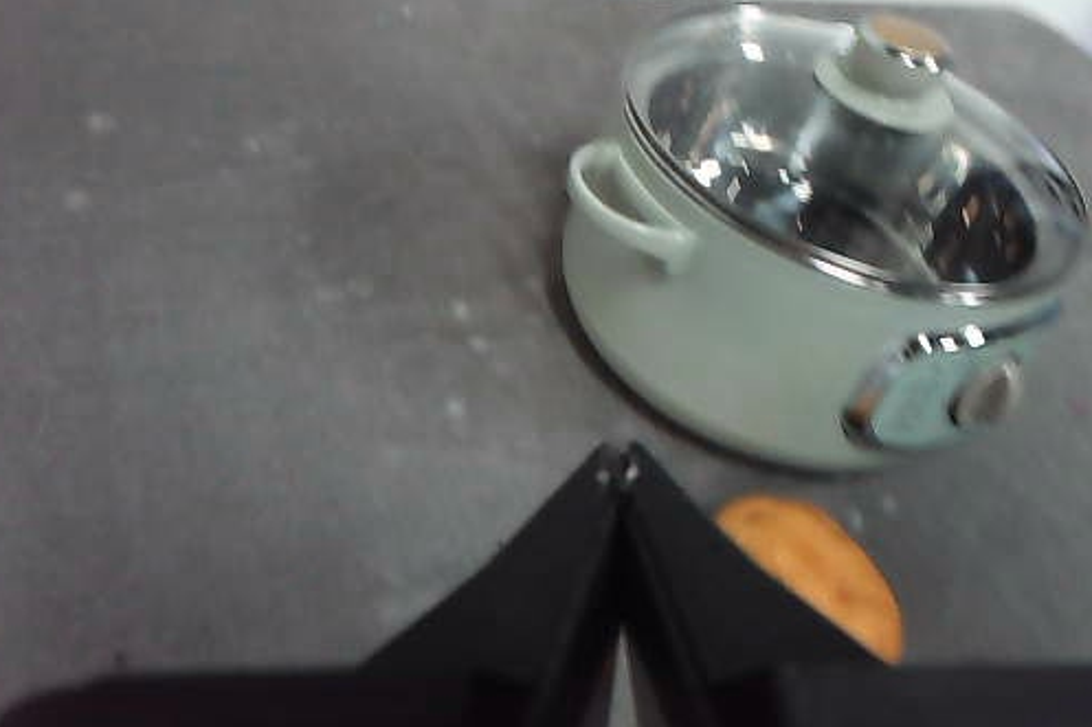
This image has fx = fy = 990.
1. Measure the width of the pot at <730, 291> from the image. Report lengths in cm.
Around 21.6 cm.
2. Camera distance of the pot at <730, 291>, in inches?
Around 16.6 in.
